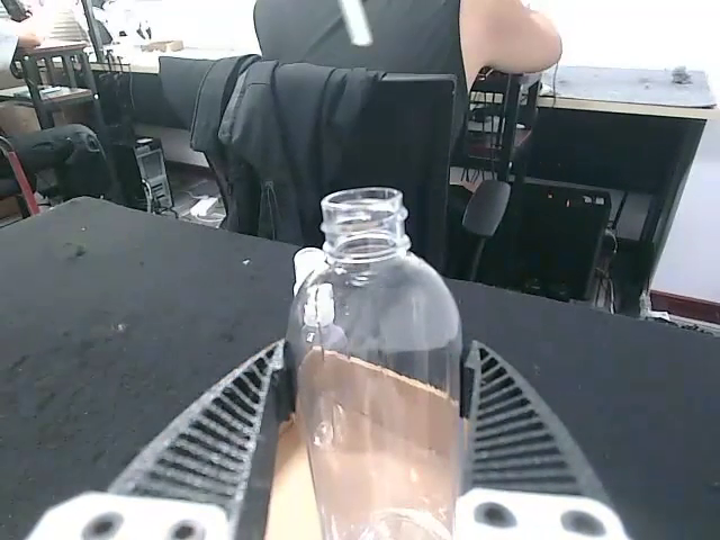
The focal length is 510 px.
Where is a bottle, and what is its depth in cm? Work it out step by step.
Position in the image: (378, 385)
Edge pixels: (295, 365), (459, 363)
Span in pixels = sqrt((459 - 295)**2 + (365 - 363)**2) = 164 px
Real span ~ 4.0 cm
Distance = focal length * real span / span in pixels = 510 * 4.0 / 164 = 12.4 cm
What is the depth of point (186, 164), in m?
2.77
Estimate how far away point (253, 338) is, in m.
0.42
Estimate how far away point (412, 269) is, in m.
0.12
